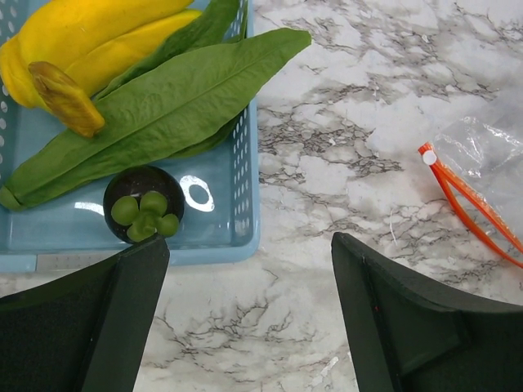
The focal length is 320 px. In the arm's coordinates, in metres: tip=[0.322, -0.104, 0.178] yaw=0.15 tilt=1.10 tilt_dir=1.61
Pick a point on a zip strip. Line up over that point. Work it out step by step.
Zip strip: pixel (444, 175)
Where the gripper would land: (227, 250)
Offset right in the picture ≈ 0.236 m
Offset up in the picture ≈ 0.085 m
Picture right, in the arm's axes = (cos(yaw), sin(yaw)) = (cos(0.15), sin(0.15)) = (0.989, 0.149)
Picture up, in the arm's axes = (-sin(yaw), cos(yaw)) = (-0.149, 0.989)
Move = offset right × picture right + offset up × picture up = 0.236 × (0.989, 0.149) + 0.085 × (-0.149, 0.989) = (0.221, 0.119) m
Target = tip + move = (0.322, -0.104) + (0.221, 0.119) = (0.543, 0.015) m
Distance to move = √(0.221² + 0.119²) = 0.251 m
Lined up already (within 0.02 m)? 0.251 ≥ 0.02, so no
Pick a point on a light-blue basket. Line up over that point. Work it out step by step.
Light-blue basket: pixel (218, 232)
Where the gripper would land: (227, 250)
Offset right in the picture ≈ 0.000 m
Offset up in the picture ≈ 0.022 m
Picture right, in the arm's axes = (cos(yaw), sin(yaw)) = (cos(0.15), sin(0.15)) = (0.989, 0.149)
Picture up, in the arm's axes = (-sin(yaw), cos(yaw)) = (-0.149, 0.989)
Move = offset right × picture right + offset up × picture up = 0.000 × (0.989, 0.149) + 0.022 × (-0.149, 0.989) = (-0.003, 0.022) m
Target = tip + move = (0.322, -0.104) + (-0.003, 0.022) = (0.319, -0.082) m
Distance to move = √((-0.003)² + 0.022²) = 0.022 m
Lined up already (within 0.02 m)? 0.022 ≥ 0.02, so no
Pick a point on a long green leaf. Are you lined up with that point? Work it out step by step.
Long green leaf: pixel (172, 108)
Where the gripper would land: (227, 250)
Offset right in the picture ≈ -0.044 m
Offset up in the picture ≈ 0.108 m
Picture right, in the arm's axes = (cos(yaw), sin(yaw)) = (cos(0.15), sin(0.15)) = (0.989, 0.149)
Picture up, in the arm's axes = (-sin(yaw), cos(yaw)) = (-0.149, 0.989)
Move = offset right × picture right + offset up × picture up = -0.044 × (0.989, 0.149) + 0.108 × (-0.149, 0.989) = (-0.060, 0.100) m
Target = tip + move = (0.322, -0.104) + (-0.060, 0.100) = (0.262, -0.004) m
Distance to move = √((-0.060)² + 0.100²) = 0.117 m
Lined up (within 0.02 m)? 0.117 ≥ 0.02, so no
